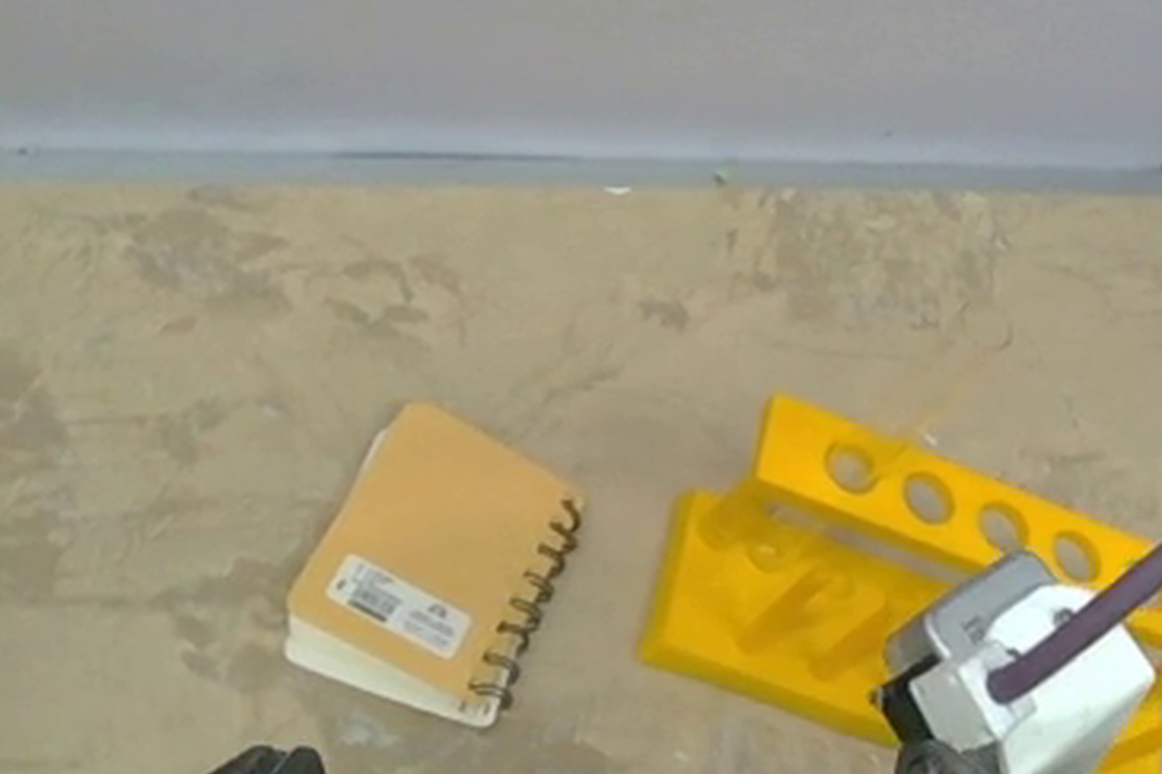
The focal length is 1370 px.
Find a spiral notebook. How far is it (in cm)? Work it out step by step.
Location: (453, 533)
Endpoints: (333, 522), (541, 609)
Size in pixels = √((541 − 333)² + (609 − 522)²) = 225 px
True size ≈ 8.3 cm
Distance = focal length × true size ÷ size in pixels = 1370 × 8.3 ÷ 225 = 50.5 cm
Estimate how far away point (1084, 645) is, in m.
0.305
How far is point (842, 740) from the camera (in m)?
0.554
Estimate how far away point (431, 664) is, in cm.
49.0
